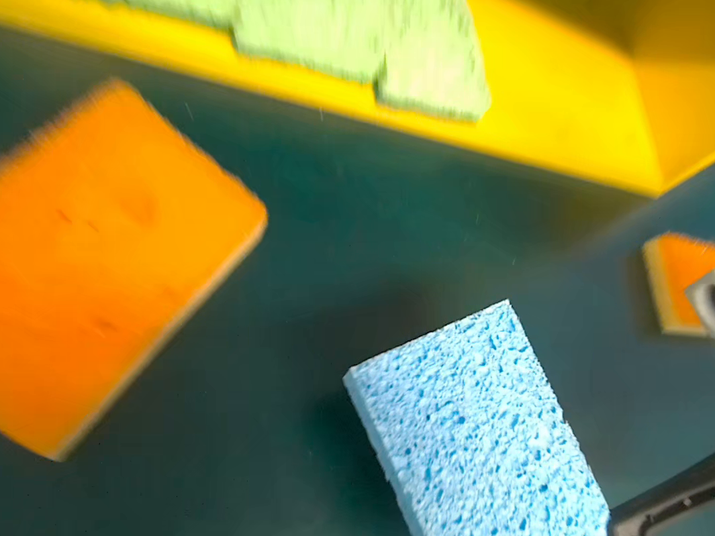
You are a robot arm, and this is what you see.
**Please report the distance between the lens and pixel (547, 396). Measure in cm. Just the number.**
17.2

**Need depth of pixel (662, 167) from the camera. Measure in cm. Just the number.**
35.9

**So how far away from us is pixel (312, 332) in this picture? Measure in cm. Just the number.**
20.6

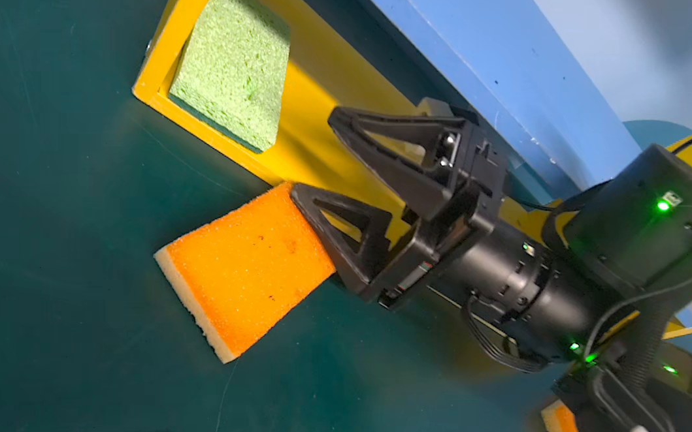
**Please report the distance between the lens and pixel (617, 415). Measure in cm. Just the number.**
23.0

**Need depth of pixel (598, 367) from the camera. Measure in cm. Just the number.**
24.1

**So how far away from us is pixel (94, 122) in this picture? Measure in cm. Just the number.**
23.5

